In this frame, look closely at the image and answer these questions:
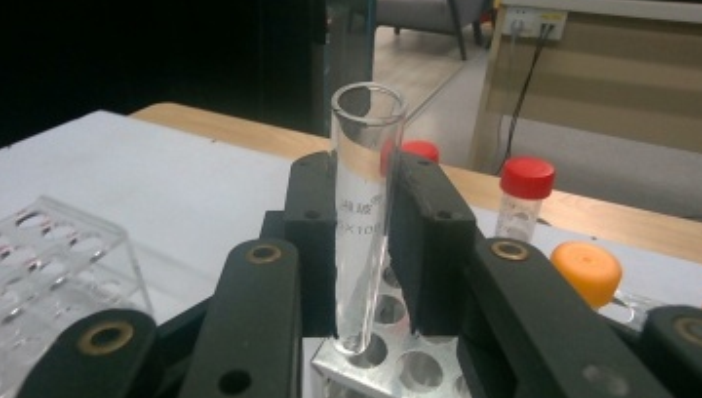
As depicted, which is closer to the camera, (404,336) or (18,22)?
(404,336)

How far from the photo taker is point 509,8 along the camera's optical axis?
4.352 ft

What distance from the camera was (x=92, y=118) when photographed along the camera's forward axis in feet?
1.765

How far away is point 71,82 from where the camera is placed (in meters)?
1.036

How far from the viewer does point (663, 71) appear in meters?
1.226

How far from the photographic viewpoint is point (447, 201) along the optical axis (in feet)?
0.273

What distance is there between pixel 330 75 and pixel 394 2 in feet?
5.513

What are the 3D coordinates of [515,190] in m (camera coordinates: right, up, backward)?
(0.070, 0.004, -0.184)

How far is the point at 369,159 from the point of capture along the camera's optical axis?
8.4 centimetres

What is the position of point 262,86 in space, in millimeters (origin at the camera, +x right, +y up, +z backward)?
(-317, 400, -1491)

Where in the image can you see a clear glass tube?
[361,231]

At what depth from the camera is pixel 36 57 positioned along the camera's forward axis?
0.941 m

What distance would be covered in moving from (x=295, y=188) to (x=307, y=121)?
5.103 feet

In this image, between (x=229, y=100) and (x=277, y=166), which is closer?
(x=277, y=166)

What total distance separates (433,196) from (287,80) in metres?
1.488

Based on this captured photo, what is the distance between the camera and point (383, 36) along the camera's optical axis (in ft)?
12.639

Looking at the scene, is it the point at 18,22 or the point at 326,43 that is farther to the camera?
the point at 326,43

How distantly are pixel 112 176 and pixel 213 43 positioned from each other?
1.066 metres
